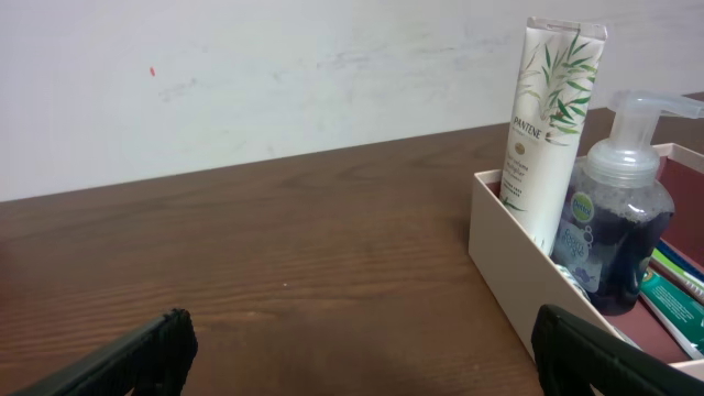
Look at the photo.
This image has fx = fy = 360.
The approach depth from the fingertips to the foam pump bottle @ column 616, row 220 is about 14.1 cm.
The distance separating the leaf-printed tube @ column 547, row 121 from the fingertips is 21.1 cm.
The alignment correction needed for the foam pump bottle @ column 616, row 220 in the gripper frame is 18.0 cm right and 4.8 cm down.
